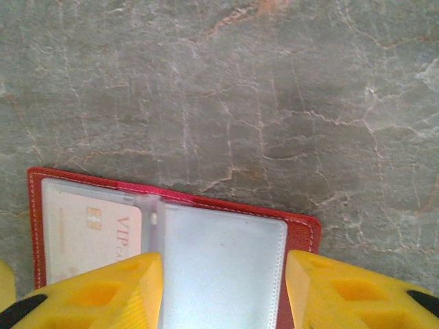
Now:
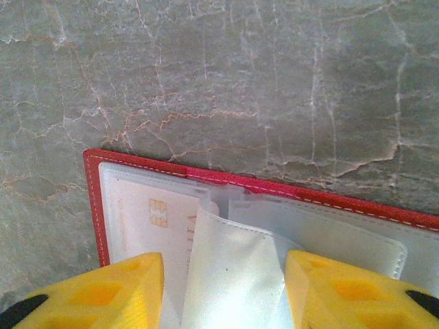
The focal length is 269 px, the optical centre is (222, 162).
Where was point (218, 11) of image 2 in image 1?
[124, 85]
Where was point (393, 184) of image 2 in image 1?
[233, 194]
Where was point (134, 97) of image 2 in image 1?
[64, 139]
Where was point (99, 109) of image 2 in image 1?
[33, 147]
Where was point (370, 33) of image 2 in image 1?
[210, 106]
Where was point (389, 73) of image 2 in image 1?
[223, 129]
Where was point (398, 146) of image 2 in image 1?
[233, 171]
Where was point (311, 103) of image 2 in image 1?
[184, 145]
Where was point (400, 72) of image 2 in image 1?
[228, 129]
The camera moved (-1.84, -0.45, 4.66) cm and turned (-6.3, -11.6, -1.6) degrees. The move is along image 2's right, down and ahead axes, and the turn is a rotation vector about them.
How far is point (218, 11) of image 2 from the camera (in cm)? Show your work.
Same point in image 1: (124, 85)
Lens distortion: small
Corrected for the turn = (124, 85) rotated by (6.3, 11.6, 1.6) degrees = (182, 55)
Shift in y = 55 - 11 = 44 px
Pixels from centre = 55 - 162 = -107 px
Depth = (focal length * move down - pixels from centre * move ahead) / shift = (269 * (-0.45) - (-107) * 4.66) / 44 = (-121.05 - (-498.62)) / 44 = 377.57 / 44 = 8.6 cm
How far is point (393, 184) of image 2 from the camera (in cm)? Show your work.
Same point in image 1: (233, 194)
Lens distortion: small
Corrected for the turn = (233, 194) rotated by (6.3, 11.6, 1.6) degrees = (288, 166)
Shift in x = 288 - 393 = -105 px
Pixels from centre = 288 - 222 = 66 px
Depth = (focal length * move right - pixels from centre * move ahead) / shift = (269 * (-1.84) - 66 * 4.66) / (-105) = (-494.96 - 307.56) / (-105) = -802.52 / (-105) = 7.6 cm
